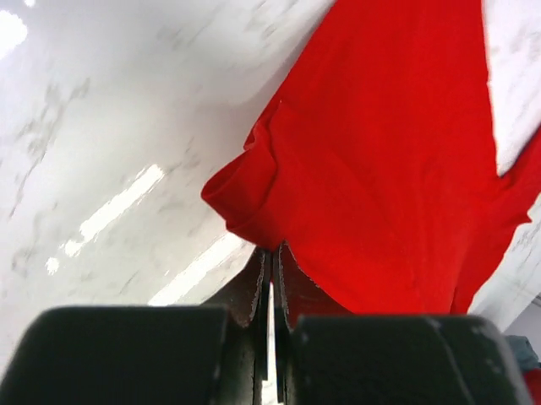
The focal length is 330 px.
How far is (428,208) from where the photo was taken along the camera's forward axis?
396 millimetres

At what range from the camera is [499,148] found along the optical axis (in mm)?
445

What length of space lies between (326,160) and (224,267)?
0.422 ft

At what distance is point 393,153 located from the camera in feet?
1.08

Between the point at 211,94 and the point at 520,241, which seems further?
the point at 520,241

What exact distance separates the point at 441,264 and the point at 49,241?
45.6 cm

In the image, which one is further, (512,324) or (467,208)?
(512,324)

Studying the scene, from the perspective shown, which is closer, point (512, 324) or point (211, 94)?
point (211, 94)

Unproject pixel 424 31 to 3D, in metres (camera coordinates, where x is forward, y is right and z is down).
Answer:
(0.288, 0.131, -0.152)

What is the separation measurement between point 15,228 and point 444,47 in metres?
0.37

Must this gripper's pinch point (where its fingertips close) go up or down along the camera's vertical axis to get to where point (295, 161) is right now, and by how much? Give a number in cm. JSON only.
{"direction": "up", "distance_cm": 5.2}

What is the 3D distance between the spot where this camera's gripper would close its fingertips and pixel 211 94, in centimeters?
12.3

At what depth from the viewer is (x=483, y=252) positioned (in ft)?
1.73

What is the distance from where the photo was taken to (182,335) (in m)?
0.03

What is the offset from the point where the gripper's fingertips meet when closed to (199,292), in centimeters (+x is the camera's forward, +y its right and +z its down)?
(13.8, -6.4, 5.9)

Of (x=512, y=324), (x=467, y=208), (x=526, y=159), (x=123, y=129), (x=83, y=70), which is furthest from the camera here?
(x=512, y=324)

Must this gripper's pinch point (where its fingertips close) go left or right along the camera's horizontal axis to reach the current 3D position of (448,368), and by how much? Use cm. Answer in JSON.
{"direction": "right", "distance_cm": 1.7}

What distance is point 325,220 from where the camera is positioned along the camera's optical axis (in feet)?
1.00

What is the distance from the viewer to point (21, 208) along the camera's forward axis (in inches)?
7.57

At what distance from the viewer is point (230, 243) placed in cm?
28.2

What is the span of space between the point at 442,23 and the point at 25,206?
0.35m

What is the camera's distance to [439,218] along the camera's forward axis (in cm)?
41.7

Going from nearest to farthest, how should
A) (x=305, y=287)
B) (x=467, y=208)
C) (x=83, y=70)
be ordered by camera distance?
1. (x=305, y=287)
2. (x=83, y=70)
3. (x=467, y=208)

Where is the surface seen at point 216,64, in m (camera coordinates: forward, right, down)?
(0.214, -0.038, -0.090)

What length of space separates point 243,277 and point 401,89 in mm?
271

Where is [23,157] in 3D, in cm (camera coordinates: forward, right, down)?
(18.2, -14.0, -2.6)

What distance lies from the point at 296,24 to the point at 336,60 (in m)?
0.04
